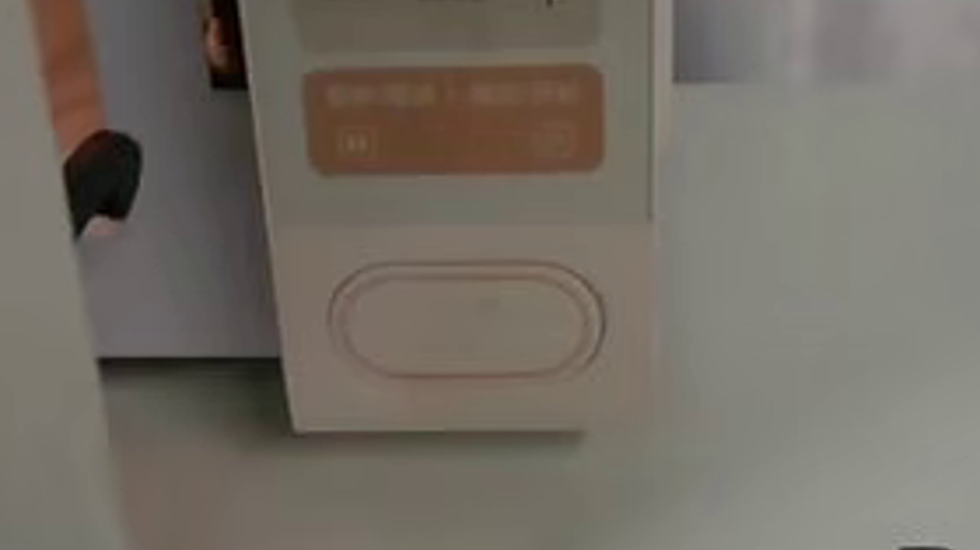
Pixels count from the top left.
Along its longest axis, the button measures 58 mm.
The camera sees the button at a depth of 293 mm.
